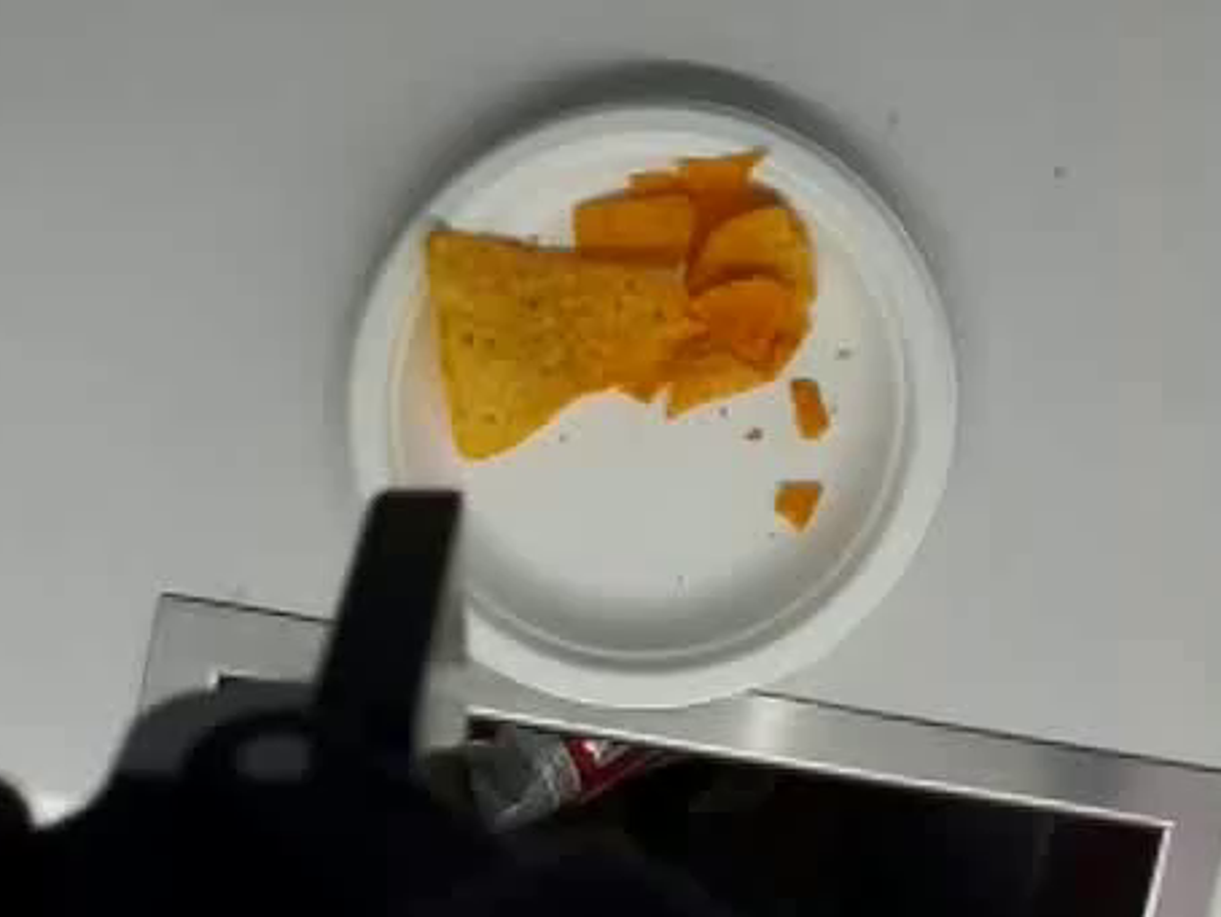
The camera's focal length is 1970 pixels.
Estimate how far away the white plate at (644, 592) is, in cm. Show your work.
Physical size ≈ 15.4 cm
Edge pixels: (498, 151), (825, 653)
Size in pixels = √((825 - 498)² + (653 - 151)²) = 599 px
Depth = focal length · physical size / size in pixels = 1970 · 15.4 / 599 = 50.6 cm
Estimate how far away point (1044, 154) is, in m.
0.502
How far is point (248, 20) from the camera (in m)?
0.477
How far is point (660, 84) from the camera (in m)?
0.490
